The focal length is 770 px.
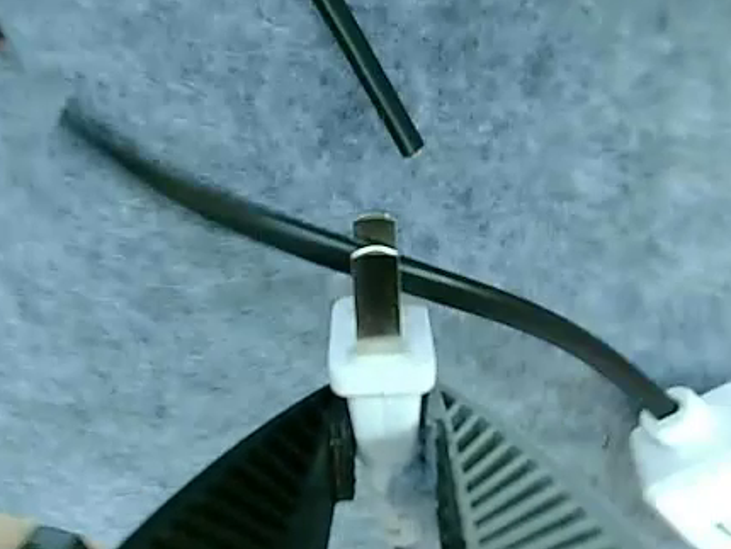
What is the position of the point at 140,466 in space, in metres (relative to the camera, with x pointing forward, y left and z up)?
(0.211, 0.061, -0.052)

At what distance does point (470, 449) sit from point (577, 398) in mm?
60

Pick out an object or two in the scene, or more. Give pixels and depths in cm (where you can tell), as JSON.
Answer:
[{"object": "black cord", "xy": [206, 203]}, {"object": "two-prong plug", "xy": [381, 364], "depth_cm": 11.8}]

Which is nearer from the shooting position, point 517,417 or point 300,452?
point 300,452

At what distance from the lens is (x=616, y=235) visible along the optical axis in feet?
0.472

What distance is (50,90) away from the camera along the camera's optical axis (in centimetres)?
15.8

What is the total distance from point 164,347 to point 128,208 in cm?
3.6

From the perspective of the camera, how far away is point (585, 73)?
0.431 ft

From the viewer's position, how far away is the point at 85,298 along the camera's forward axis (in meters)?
0.186

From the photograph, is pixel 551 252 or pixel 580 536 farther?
pixel 551 252

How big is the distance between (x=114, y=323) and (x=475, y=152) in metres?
0.098

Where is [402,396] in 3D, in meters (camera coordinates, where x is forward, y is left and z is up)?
(0.122, -0.006, -0.020)

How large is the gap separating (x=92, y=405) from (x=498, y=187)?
123 mm

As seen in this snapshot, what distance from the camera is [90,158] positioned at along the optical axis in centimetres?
16.6

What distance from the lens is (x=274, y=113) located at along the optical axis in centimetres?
15.0

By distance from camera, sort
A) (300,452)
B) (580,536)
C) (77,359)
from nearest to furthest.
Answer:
(580,536), (300,452), (77,359)

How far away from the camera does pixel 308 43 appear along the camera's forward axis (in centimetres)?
14.1

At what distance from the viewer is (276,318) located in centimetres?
17.3
